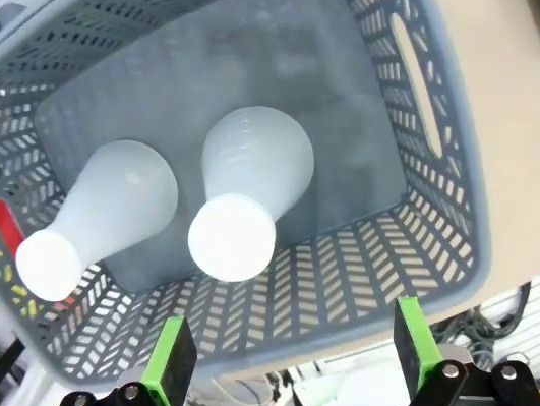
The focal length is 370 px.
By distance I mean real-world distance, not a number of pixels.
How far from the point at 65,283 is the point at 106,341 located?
123 mm

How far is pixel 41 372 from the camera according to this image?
130.8 centimetres

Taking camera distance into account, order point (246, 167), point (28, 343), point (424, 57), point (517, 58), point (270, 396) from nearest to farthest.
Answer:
point (424, 57) < point (246, 167) < point (28, 343) < point (517, 58) < point (270, 396)

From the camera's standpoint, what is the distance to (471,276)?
0.180m

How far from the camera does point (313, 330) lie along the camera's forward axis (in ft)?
0.668

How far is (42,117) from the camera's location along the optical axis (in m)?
0.279

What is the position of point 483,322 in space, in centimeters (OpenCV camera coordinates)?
(33.3, 18.1, 48.7)

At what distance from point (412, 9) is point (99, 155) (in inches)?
9.06

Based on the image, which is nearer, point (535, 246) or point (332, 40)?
point (332, 40)

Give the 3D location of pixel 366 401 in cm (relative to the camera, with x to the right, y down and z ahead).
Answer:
(15.1, 30.3, 49.9)

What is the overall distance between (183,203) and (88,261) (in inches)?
4.56

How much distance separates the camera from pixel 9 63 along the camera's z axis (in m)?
0.163

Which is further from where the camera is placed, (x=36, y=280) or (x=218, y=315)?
(x=218, y=315)

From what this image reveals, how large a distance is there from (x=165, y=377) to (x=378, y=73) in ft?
0.780

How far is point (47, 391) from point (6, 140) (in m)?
1.467

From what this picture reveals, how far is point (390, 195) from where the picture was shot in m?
0.291

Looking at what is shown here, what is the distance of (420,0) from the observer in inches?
5.30

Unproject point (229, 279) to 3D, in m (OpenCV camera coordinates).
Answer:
(-0.018, 0.034, 0.163)

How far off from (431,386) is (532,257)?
321mm

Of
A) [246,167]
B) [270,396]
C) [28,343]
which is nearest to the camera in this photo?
[246,167]

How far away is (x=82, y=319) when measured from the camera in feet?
0.893

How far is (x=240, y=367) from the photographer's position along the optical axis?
200mm

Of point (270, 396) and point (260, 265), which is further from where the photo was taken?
point (270, 396)
